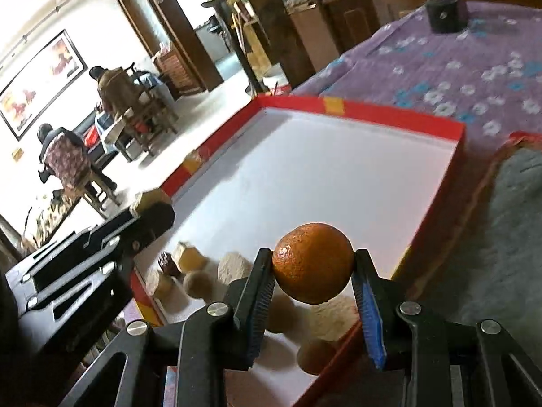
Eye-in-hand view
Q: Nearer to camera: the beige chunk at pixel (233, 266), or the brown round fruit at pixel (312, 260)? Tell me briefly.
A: Should be the brown round fruit.
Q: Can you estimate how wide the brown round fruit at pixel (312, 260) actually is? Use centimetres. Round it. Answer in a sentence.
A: I'd put it at 3 centimeters.
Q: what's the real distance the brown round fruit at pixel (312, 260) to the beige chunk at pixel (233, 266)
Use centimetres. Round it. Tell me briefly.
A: Somewhere around 10 centimeters.
